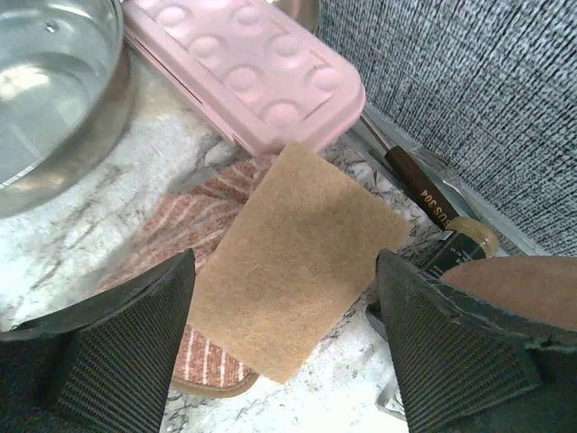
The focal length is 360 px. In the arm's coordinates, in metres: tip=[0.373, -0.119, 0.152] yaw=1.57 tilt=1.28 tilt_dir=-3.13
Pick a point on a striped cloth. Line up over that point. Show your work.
Striped cloth: pixel (193, 220)
Where the gripper would land: (290, 302)
Offset right in the image ≈ -0.071 m
Offset up in the image ≈ 0.059 m
Image right, in the arm's axes = (cos(yaw), sin(yaw)) = (cos(1.57), sin(1.57)) = (0.001, 1.000)
Image up, in the arm's axes = (-sin(yaw), cos(yaw)) = (-1.000, 0.001)
Move = offset right × image right + offset up × image up = -0.071 × (0.001, 1.000) + 0.059 × (-1.000, 0.001) = (-0.059, -0.071) m
New position = tip + move = (0.373, -0.119) + (-0.059, -0.071) = (0.314, -0.190) m
Length of the move = √((-0.059)² + (-0.071)²) = 0.092 m
Lined up already (within 0.02 m)? 0.092 ≥ 0.02, so no
